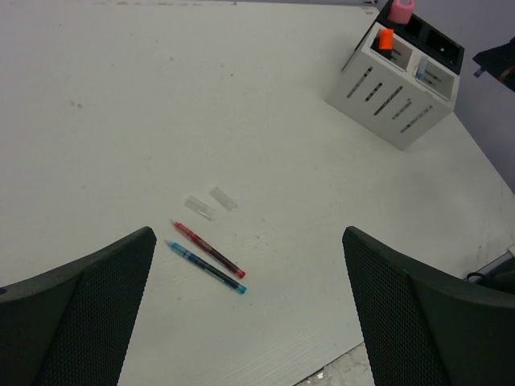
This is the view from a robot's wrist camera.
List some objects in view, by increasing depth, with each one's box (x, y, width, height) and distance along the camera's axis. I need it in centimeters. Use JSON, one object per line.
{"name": "blue pen", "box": [165, 240, 81, 54], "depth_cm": 40.3}
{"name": "red pen", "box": [171, 220, 74, 58], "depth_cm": 41.5}
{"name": "clear plastic pen cap", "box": [184, 195, 30, 25], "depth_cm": 44.3}
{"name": "clear plastic pen cap", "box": [210, 187, 28, 24], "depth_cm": 46.1}
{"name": "orange object", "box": [379, 29, 15, 21], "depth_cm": 55.2}
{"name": "white organizer box", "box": [326, 23, 133, 127], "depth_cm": 56.2}

